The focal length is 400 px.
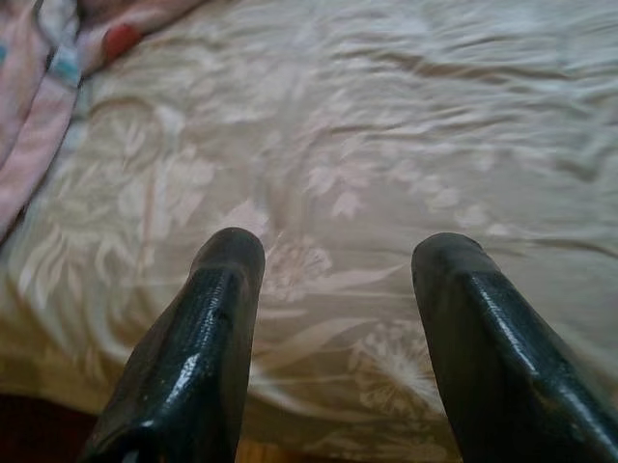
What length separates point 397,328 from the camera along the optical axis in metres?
0.302

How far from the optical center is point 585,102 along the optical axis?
1.225ft

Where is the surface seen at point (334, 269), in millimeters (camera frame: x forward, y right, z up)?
(335, 23, -33)

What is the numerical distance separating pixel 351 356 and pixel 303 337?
0.042m

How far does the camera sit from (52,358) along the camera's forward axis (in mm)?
382

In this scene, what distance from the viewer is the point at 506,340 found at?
0.060 meters

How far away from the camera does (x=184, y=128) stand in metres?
0.472

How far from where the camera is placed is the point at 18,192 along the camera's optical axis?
0.449m

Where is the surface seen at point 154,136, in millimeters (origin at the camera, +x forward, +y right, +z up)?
(475, -185, 116)

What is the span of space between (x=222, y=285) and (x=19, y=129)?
551 millimetres

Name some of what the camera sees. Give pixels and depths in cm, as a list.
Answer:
- bedspread (386,145): 39.6 cm

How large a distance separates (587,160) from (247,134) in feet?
1.106

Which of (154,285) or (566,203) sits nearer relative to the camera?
(566,203)

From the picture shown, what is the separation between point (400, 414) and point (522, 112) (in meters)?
0.308

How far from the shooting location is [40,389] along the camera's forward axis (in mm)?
423

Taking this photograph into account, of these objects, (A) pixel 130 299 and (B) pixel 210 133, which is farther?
(B) pixel 210 133

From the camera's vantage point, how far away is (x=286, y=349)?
319 mm

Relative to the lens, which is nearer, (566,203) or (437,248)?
(437,248)
